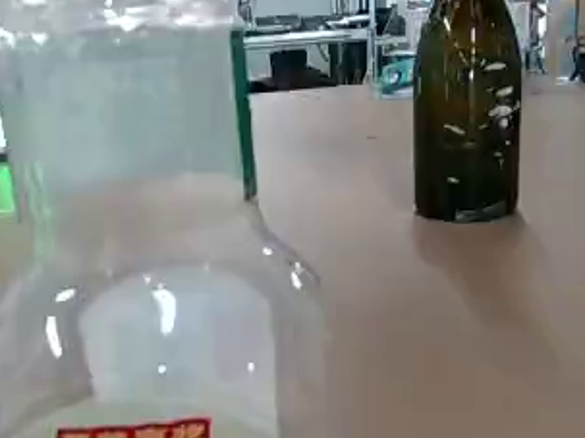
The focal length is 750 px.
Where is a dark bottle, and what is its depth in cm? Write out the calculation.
Pixel: (466, 91)
Endpoints: (425, 26), (512, 26)
Span in pixels = 512 − 425 = 87 px
Physical span ≈ 6.7 cm
Distance from the camera = focal length × physical span / span in pixels = 750 × 6.7 / 87 = 57.8 cm
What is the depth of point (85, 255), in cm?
11.3
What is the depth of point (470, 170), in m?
0.60
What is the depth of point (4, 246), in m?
0.66
